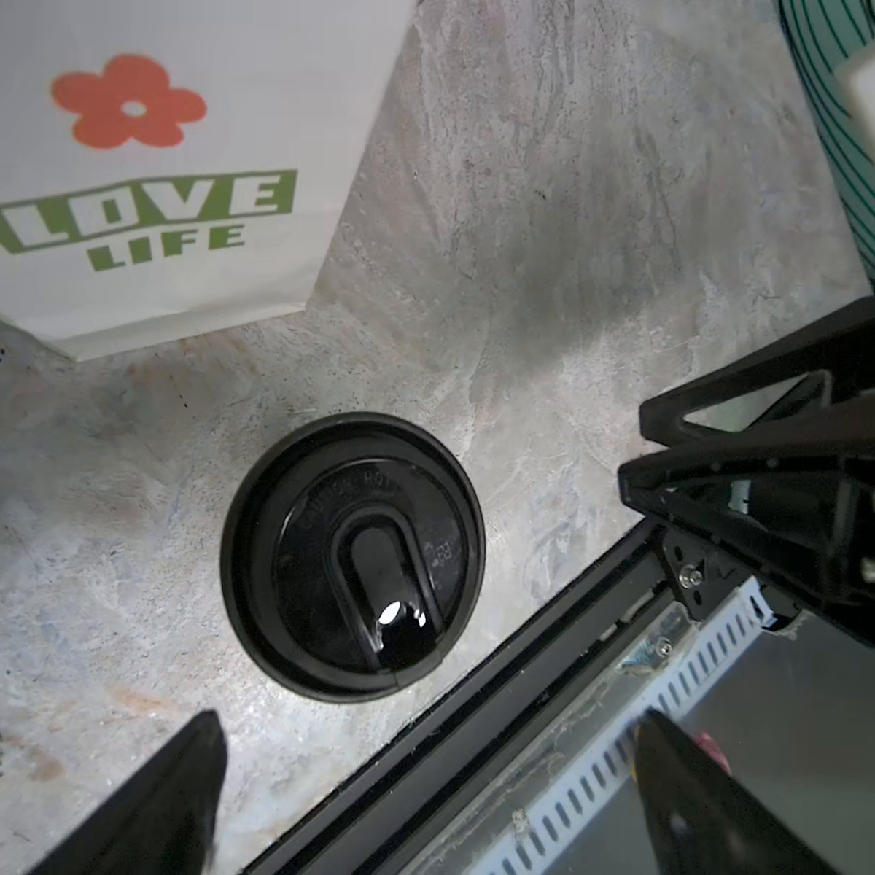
What is the distance between the camera and the black lid at (356, 530) (inches)? Leave out the unit.
Answer:
5.8
Can you tell whether the black lid at (356, 530) is broader than 2 inches? Yes or no?
Answer:
yes
